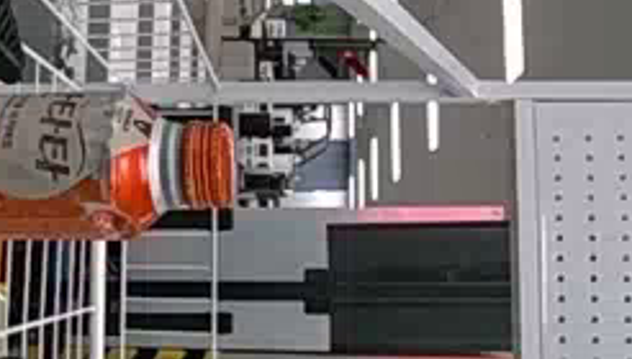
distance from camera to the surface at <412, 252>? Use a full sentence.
The camera is separated from the surface at <412, 252> by 146 cm.

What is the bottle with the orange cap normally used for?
Holding liquid

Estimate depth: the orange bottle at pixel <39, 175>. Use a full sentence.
The estimated depth of the orange bottle at pixel <39, 175> from the camera is 21 cm.

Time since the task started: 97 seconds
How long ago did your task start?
97 seconds ago

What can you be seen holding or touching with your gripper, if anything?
No gripper fingers are clearly visible, so I can't tell whether I'm holding or touching anything.

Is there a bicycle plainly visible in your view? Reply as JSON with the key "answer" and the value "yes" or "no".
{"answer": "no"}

